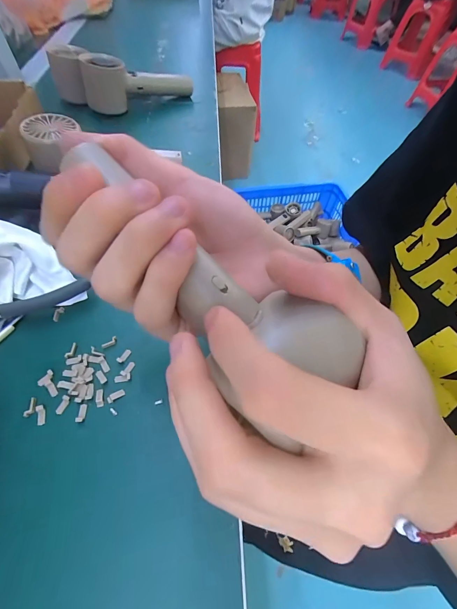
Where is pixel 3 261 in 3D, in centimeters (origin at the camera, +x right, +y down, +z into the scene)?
(-19.2, -3.7, 23.9)

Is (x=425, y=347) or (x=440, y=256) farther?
(x=425, y=347)

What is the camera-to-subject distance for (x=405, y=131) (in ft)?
6.567

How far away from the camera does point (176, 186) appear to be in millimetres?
142

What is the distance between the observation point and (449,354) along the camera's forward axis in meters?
0.221

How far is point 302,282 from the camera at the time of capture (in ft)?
0.359

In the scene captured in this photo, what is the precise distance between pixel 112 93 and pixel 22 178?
0.221m

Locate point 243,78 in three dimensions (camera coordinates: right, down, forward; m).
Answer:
(0.076, -1.132, 1.400)

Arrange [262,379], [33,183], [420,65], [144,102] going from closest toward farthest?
[262,379] → [33,183] → [144,102] → [420,65]

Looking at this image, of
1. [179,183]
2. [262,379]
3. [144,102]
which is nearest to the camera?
[262,379]

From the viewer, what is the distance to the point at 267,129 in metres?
1.700

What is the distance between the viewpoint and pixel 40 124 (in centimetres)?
28.2

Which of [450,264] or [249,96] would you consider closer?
[450,264]

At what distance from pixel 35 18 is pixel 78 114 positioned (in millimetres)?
556

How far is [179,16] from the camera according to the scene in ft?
2.404

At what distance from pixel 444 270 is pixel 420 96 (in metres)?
2.462

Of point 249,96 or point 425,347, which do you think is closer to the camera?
point 425,347

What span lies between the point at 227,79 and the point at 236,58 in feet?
0.580

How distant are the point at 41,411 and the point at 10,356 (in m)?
0.056

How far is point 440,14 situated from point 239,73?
1.563m

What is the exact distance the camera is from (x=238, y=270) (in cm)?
15.1

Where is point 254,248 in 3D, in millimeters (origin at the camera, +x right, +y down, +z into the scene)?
(14, -30, 152)

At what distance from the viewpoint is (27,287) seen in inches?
9.65
